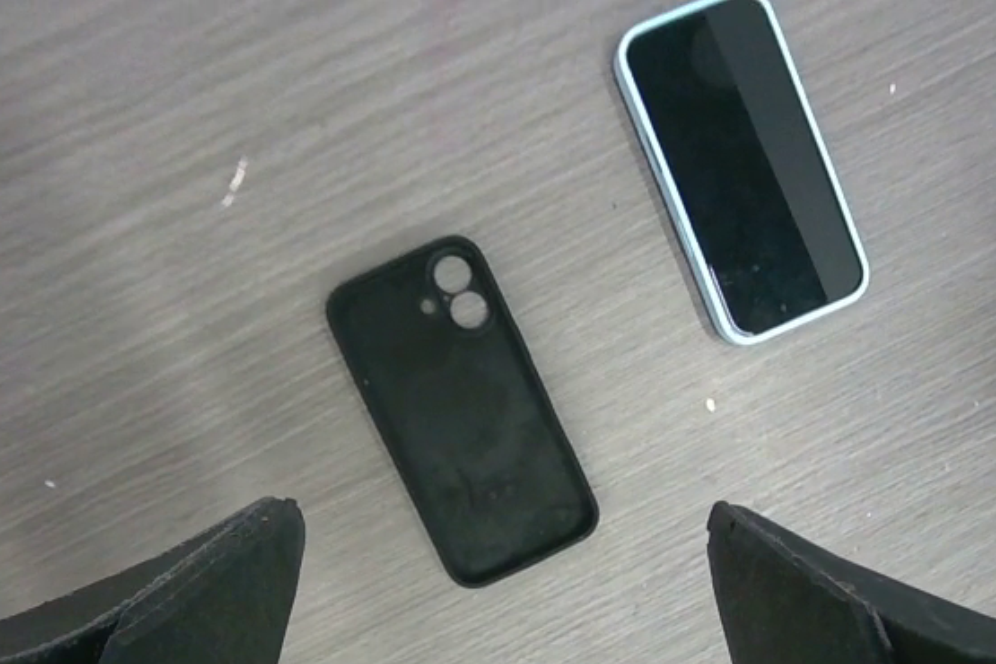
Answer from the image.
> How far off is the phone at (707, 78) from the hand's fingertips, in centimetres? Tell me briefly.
From the fingertips, the distance to the phone at (707, 78) comes to 25.6 centimeters.
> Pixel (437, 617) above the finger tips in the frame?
No.
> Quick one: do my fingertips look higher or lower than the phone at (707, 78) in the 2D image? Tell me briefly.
The fingertips are lower in the 2D image.
